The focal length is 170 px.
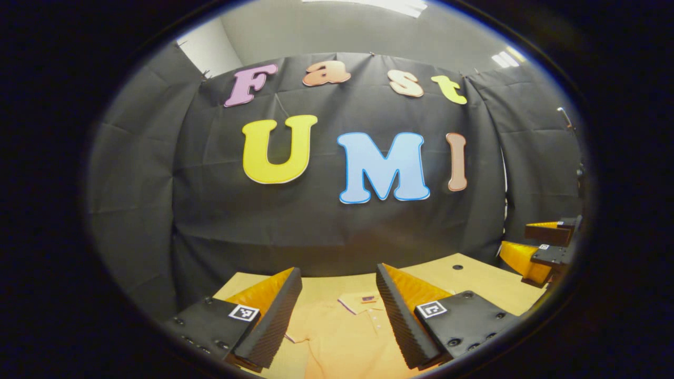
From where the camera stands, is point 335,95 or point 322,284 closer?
point 322,284

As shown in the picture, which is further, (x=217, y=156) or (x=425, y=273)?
(x=217, y=156)

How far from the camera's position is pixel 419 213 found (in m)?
0.704

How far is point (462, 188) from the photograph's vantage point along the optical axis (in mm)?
703

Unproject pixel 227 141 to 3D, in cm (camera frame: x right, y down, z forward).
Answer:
(-57.3, -31.4, 70.9)

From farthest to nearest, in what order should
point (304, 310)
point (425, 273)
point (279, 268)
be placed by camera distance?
point (279, 268), point (425, 273), point (304, 310)

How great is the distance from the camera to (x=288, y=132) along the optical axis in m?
0.713

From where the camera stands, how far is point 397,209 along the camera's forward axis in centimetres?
70.0

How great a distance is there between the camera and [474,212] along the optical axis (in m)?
0.718

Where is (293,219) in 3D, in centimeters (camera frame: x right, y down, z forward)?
(-18.4, 12.4, 69.7)

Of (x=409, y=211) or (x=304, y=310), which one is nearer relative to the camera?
(x=304, y=310)

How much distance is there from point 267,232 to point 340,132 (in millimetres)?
600

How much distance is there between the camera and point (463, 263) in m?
0.576

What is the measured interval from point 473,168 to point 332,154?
79.2cm

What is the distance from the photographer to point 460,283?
43.1 cm

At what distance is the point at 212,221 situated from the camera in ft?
2.239

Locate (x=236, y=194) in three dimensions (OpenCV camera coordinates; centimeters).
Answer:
(-47.0, 0.2, 69.5)

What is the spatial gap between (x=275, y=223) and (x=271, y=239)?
8.4 centimetres

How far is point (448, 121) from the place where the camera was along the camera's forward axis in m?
0.711

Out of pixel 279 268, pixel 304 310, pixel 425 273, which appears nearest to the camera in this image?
pixel 304 310

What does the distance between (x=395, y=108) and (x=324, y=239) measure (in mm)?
794

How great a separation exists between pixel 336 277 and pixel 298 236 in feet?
0.865

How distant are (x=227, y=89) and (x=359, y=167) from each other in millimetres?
1048
